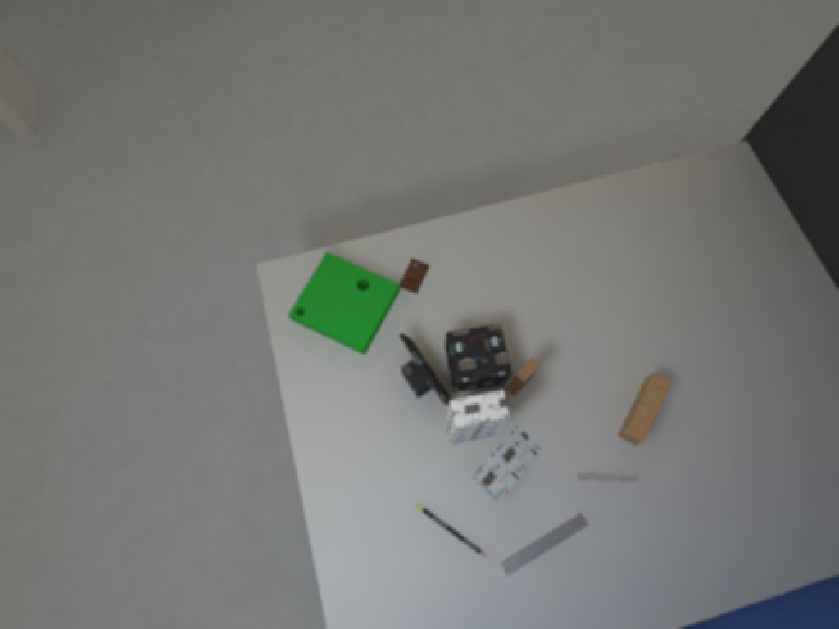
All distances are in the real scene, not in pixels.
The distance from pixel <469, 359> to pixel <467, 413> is 166 millimeters.
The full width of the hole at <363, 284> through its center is 25 millimeters.
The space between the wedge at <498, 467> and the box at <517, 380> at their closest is 53 millimeters.
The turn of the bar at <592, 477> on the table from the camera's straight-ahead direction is 87 deg.
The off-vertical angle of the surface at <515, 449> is 69 deg.
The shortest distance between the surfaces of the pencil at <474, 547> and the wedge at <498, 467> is 80 millimeters.
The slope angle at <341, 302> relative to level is 0 deg.
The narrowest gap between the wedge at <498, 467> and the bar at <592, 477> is 73 millimeters.
